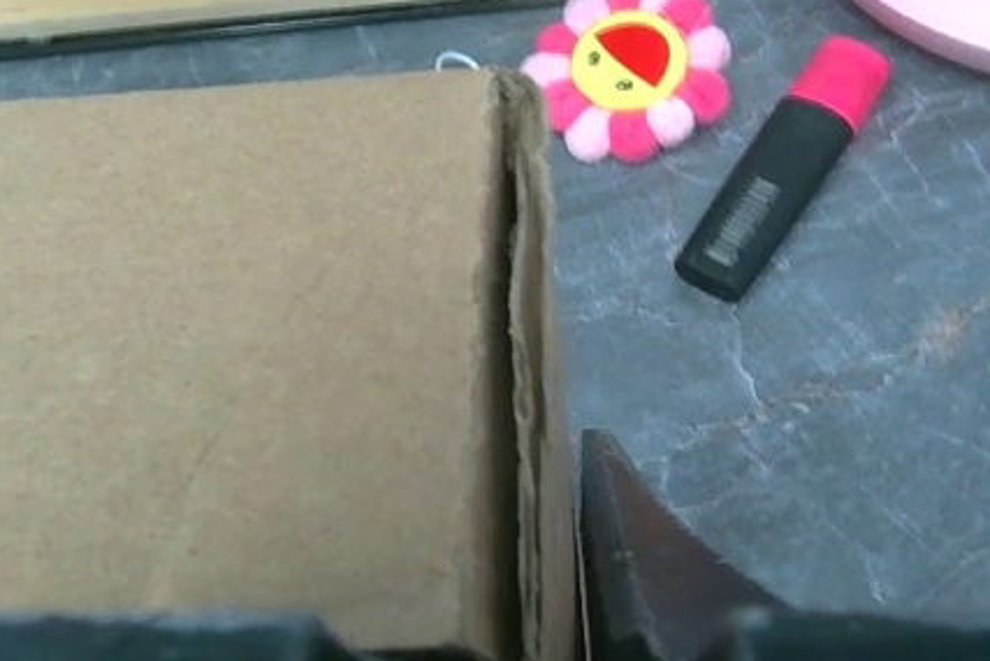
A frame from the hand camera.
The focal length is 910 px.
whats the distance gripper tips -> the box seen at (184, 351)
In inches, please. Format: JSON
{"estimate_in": 3.0}
